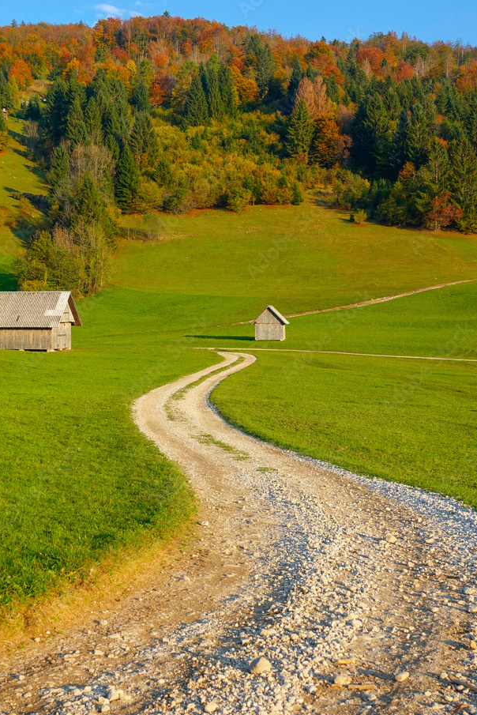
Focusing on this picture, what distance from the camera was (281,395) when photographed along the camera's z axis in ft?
97.9

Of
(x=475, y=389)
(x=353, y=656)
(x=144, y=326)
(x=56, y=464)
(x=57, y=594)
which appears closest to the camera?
(x=353, y=656)

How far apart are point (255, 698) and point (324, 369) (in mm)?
37686

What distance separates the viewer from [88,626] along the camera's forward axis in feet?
23.9

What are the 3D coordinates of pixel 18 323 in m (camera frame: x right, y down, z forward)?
(-21.71, -3.34, 53.99)

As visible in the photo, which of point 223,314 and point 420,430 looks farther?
point 223,314

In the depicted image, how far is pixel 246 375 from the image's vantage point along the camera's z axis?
123 ft

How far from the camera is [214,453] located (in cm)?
1723

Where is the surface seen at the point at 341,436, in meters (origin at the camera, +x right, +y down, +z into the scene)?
(3.73, 2.86, 19.83)

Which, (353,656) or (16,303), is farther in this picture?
(16,303)

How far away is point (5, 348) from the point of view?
54922mm

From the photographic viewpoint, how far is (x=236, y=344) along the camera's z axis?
61676 millimetres

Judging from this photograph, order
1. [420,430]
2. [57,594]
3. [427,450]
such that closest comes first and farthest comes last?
[57,594]
[427,450]
[420,430]

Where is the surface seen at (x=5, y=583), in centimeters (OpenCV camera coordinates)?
(-324, 315, 759)

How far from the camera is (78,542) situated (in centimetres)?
911

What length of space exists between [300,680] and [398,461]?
11.4m

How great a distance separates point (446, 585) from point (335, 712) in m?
3.57

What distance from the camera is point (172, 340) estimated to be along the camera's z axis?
63435mm

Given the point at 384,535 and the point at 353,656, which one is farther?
the point at 384,535

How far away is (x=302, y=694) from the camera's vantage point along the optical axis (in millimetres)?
5787

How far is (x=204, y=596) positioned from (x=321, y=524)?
12.1 ft

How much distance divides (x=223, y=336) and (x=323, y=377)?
30588mm

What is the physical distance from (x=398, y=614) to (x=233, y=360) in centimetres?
4042
